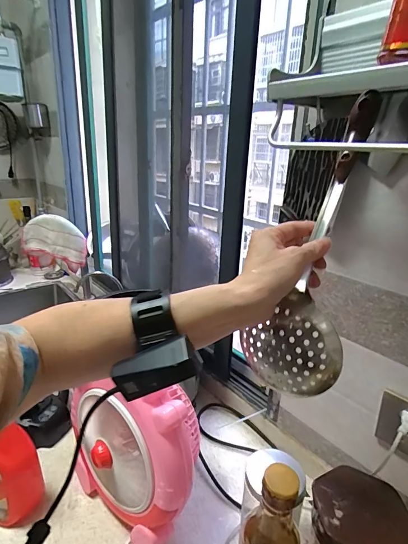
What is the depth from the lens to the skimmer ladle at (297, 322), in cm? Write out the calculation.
Edges: (360, 95), (316, 396)
Actual size parallel to the image plane ≈ 32.9 cm
Size in the image = √((360 - 316)² + (396 - 95)²) = 304 px
Focal length ≈ 340 px
Depth = focal length · actual size / size in the image = 340 · 32.9 / 304 = 36.8 cm
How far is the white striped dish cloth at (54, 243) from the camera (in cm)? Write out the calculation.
Edges: (21, 243), (86, 243)
Actual size parallel to the image plane ≈ 20.9 cm
Size in the image = 86 - 21 = 65 px
Depth = focal length · actual size / size in the image = 340 · 20.9 / 65 = 109.3 cm
